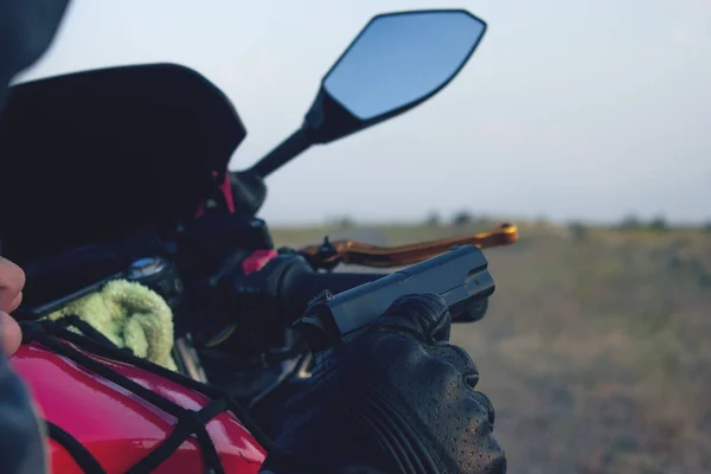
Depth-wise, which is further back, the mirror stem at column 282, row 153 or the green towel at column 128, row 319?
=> the mirror stem
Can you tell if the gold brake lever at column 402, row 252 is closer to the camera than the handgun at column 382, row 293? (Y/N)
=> N
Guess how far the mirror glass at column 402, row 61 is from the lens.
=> ~1.271 meters
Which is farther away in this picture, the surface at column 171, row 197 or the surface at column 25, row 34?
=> the surface at column 171, row 197
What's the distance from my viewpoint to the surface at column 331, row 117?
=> ~1.199 meters
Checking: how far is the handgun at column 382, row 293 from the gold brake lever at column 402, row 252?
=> ~0.281 meters
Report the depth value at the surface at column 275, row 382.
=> ~1.179 meters
